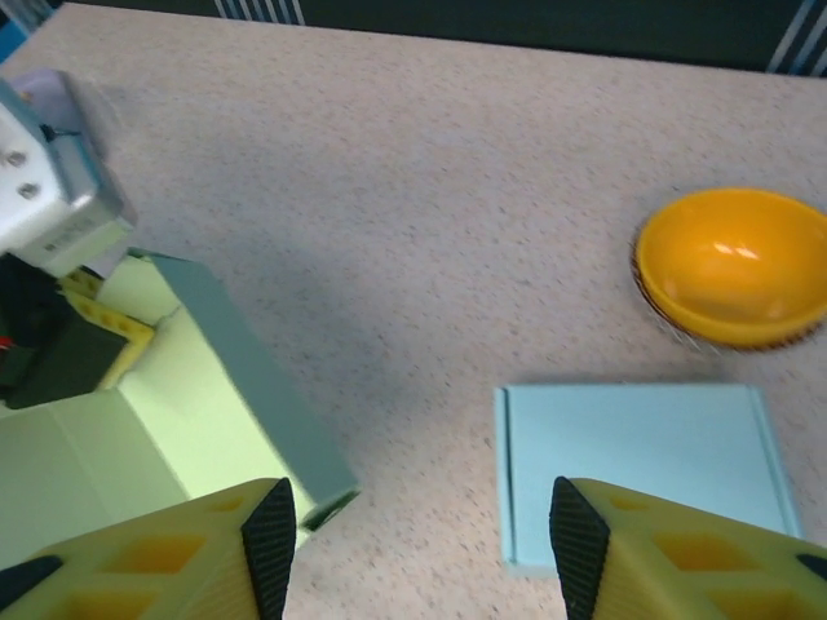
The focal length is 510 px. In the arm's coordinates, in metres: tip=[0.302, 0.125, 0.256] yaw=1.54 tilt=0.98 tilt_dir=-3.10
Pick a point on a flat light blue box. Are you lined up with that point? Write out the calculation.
Flat light blue box: pixel (640, 465)
Going straight down, the gripper lands at: (466, 572)
Error right in the image ≈ 0.102 m
Error up in the image ≈ 0.050 m
Image right, in the arm's axes = (cos(yaw), sin(yaw)) = (cos(1.54), sin(1.54)) = (0.031, 1.000)
Image up, in the arm's axes = (-sin(yaw), cos(yaw)) = (-1.000, 0.031)
Move = error right × image right + error up × image up = 0.102 × (0.031, 1.000) + 0.050 × (-1.000, 0.031) = (-0.047, 0.104) m
Target = tip + move = (0.302, 0.125) + (-0.047, 0.104) = (0.255, 0.229) m
Distance to move = √((-0.047)² + 0.104²) = 0.114 m
Lined up (within 0.02 m)? 0.114 ≥ 0.02, so no
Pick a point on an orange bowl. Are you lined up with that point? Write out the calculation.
Orange bowl: pixel (737, 265)
Going straight down, the gripper lands at: (466, 572)
Error right in the image ≈ 0.191 m
Error up in the image ≈ 0.177 m
Image right, in the arm's axes = (cos(yaw), sin(yaw)) = (cos(1.54), sin(1.54)) = (0.031, 1.000)
Image up, in the arm's axes = (-sin(yaw), cos(yaw)) = (-1.000, 0.031)
Move = error right × image right + error up × image up = 0.191 × (0.031, 1.000) + 0.177 × (-1.000, 0.031) = (-0.171, 0.196) m
Target = tip + move = (0.302, 0.125) + (-0.171, 0.196) = (0.131, 0.321) m
Distance to move = √((-0.171)² + 0.196²) = 0.260 m
Lined up (within 0.02 m)? 0.260 ≥ 0.02, so no
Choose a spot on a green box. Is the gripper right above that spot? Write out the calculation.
Green box: pixel (116, 433)
Going straight down, the gripper lands at: (466, 572)
Error right in the image ≈ -0.187 m
Error up in the image ≈ 0.066 m
Image right, in the arm's axes = (cos(yaw), sin(yaw)) = (cos(1.54), sin(1.54)) = (0.031, 1.000)
Image up, in the arm's axes = (-sin(yaw), cos(yaw)) = (-1.000, 0.031)
Move = error right × image right + error up × image up = -0.187 × (0.031, 1.000) + 0.066 × (-1.000, 0.031) = (-0.072, -0.185) m
Target = tip + move = (0.302, 0.125) + (-0.072, -0.185) = (0.230, -0.060) m
Distance to move = √((-0.072)² + (-0.185)²) = 0.199 m
Lined up (within 0.02 m)? 0.199 ≥ 0.02, so no
